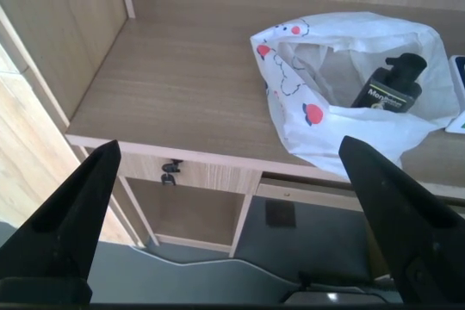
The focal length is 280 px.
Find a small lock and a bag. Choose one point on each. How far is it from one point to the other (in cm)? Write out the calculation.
Small lock: pixel (170, 169), depth ≈ 47.3 cm
Bag: pixel (340, 82), depth ≈ 51.1 cm
Offset in the image plane ≈ 34.2 cm
Depth offset = 51.1 - 47.3 = 3.8 cm
Distance = sqrt(offset in the image plane^2 + depth offset^2) = sqrt(34.2^2 + 3.8^2) = 34.4 cm
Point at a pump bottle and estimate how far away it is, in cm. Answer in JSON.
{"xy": [390, 84], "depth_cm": 36.8}
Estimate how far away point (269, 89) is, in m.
0.443
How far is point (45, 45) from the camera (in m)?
0.380
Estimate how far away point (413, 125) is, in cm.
34.8
